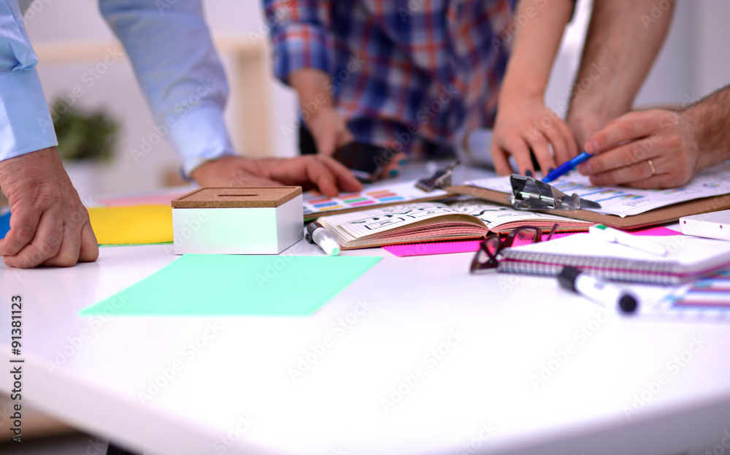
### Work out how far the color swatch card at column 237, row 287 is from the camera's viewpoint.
approx. 72.1 centimeters

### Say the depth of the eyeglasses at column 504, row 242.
approx. 76.0 centimeters

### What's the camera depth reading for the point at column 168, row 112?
approx. 116.7 centimeters

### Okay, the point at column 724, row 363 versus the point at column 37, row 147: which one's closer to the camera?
the point at column 724, row 363

